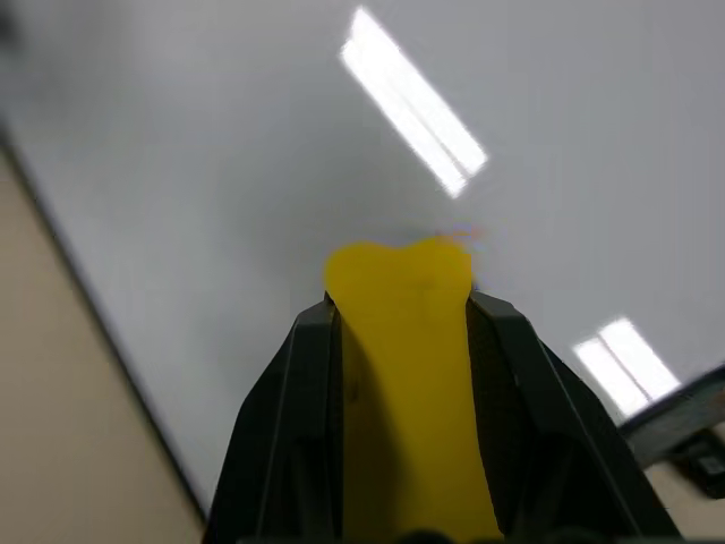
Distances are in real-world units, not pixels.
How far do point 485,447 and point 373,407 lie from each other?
22 millimetres

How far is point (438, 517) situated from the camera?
0.265 feet

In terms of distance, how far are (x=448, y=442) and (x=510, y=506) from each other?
1.7cm

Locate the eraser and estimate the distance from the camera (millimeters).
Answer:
(407, 373), 88 millimeters

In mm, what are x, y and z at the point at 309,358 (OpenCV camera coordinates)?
(-8, 14, 72)

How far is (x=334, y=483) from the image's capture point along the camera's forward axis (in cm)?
6.5

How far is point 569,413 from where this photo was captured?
2.48 inches

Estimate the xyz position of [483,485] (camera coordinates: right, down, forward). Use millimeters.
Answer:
(23, 39, 81)

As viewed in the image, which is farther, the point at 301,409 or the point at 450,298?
the point at 450,298

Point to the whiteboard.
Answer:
(225, 149)

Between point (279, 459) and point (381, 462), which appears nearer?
point (279, 459)

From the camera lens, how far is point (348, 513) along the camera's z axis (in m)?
0.08

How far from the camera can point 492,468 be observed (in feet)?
0.25

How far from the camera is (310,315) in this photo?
0.09 meters

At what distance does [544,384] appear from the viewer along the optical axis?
0.07 m

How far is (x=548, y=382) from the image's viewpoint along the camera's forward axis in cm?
6.7
